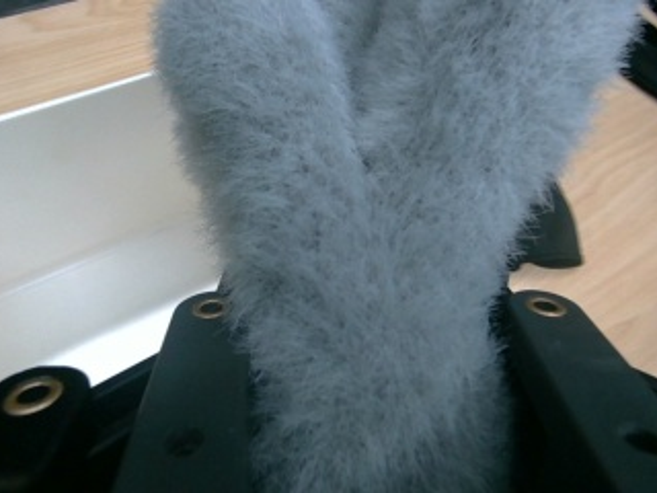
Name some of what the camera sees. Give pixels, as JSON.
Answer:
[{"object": "mitten", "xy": [378, 185]}]

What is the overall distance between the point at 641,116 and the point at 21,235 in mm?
577

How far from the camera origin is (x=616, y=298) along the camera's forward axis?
0.38 metres

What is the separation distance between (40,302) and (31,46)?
0.22m

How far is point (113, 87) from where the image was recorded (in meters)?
0.19

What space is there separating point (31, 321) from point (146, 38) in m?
0.25

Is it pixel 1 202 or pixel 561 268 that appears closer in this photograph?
pixel 1 202

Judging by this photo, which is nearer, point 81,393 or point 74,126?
point 81,393

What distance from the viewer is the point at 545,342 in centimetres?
6.9

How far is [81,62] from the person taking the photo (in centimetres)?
36.1

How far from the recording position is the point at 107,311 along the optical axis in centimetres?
28.9

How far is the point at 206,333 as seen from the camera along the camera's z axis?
7.2 centimetres

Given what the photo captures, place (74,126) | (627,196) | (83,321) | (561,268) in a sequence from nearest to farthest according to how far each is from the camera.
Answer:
1. (74,126)
2. (83,321)
3. (561,268)
4. (627,196)

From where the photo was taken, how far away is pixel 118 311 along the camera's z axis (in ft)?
0.95

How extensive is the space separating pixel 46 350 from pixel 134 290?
0.204ft

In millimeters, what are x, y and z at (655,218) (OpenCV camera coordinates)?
(316, -27, 431)

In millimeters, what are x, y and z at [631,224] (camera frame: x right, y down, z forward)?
(285, -20, 421)

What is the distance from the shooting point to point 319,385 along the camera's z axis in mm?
64
